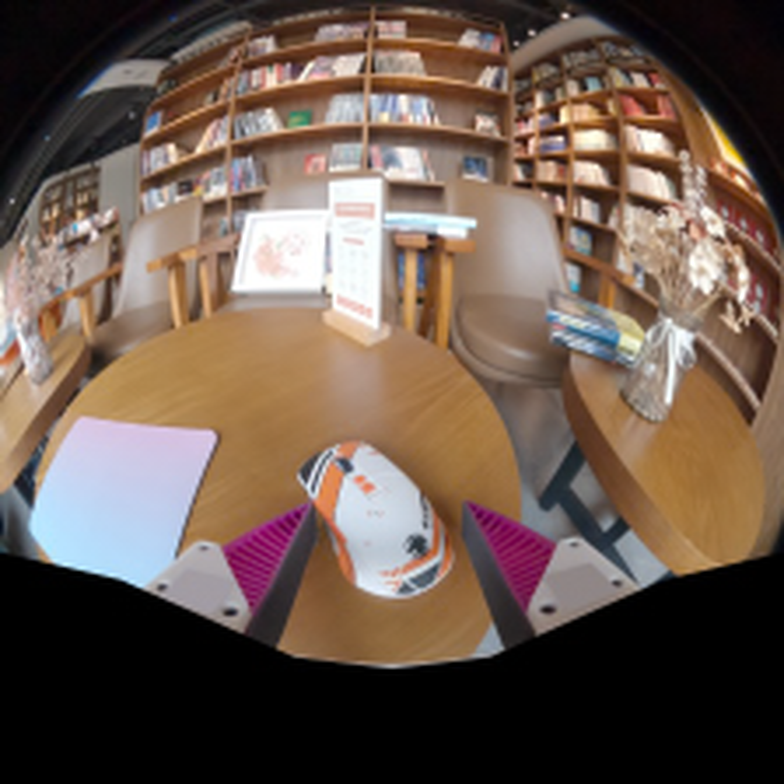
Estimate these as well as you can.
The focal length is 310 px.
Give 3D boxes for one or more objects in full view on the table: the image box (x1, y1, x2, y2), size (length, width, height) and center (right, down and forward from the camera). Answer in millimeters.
1. white orange computer mouse: [298, 441, 455, 598]; [101, 61, 45]; [-11, 80, 174] mm

